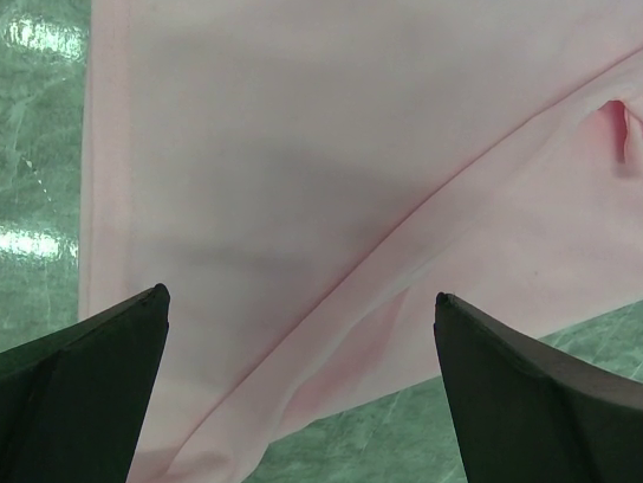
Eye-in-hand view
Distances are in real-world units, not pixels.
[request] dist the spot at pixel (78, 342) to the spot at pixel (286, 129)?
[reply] 16.0 cm
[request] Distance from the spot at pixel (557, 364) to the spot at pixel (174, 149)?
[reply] 18.9 cm
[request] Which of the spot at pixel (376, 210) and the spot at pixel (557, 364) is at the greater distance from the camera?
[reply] The spot at pixel (376, 210)
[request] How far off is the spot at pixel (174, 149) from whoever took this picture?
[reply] 22.2 cm
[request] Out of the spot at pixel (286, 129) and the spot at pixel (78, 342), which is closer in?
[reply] The spot at pixel (78, 342)
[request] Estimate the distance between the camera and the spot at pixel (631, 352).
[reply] 32.1 cm
